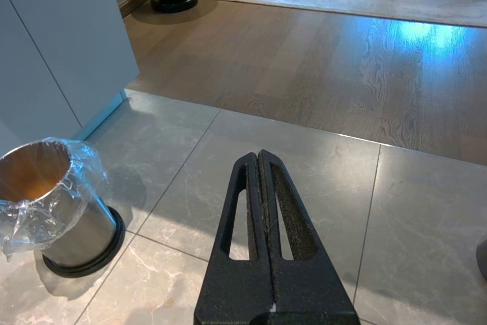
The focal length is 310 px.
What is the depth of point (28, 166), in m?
0.74
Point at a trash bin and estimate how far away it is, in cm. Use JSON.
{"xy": [51, 217], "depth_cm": 61.9}
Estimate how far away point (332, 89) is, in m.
1.25
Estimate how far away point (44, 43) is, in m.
0.83
